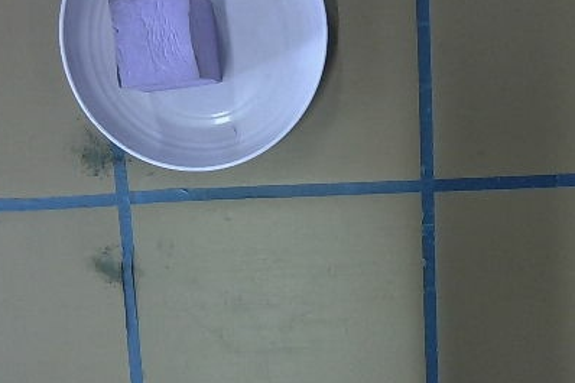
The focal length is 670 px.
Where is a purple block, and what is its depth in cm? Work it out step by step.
Pixel: (163, 28)
Edges: (116, 46), (216, 32)
Apparent size = √((216 - 116)² + (46 - 32)²) = 101 px
True size ≈ 7.4 cm
Depth = focal length · true size / apparent size = 670 · 7.4 / 101 = 49.1 cm
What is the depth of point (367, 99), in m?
0.512
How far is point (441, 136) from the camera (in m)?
0.512
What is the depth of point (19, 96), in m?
0.528
